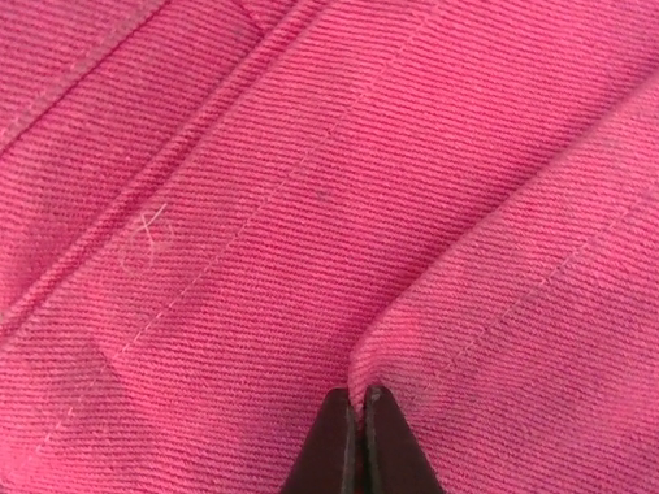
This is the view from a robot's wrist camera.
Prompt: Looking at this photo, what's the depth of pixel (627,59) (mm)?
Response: That's 112 mm.

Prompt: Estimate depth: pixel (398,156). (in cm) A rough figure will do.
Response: It's roughly 11 cm from the lens.

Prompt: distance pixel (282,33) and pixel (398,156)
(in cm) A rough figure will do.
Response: Estimated: 4 cm.

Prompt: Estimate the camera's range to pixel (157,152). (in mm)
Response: Roughly 105 mm from the viewpoint.

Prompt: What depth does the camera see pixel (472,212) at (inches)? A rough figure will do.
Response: Roughly 4 in from the viewpoint.

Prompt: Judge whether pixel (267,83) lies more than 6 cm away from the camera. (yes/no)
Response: yes

